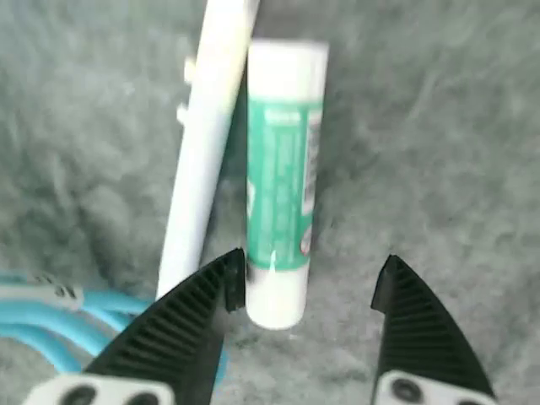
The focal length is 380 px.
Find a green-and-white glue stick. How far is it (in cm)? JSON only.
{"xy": [285, 69], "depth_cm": 9.7}
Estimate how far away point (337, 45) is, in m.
0.108
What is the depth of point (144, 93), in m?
0.115
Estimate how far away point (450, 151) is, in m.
0.117
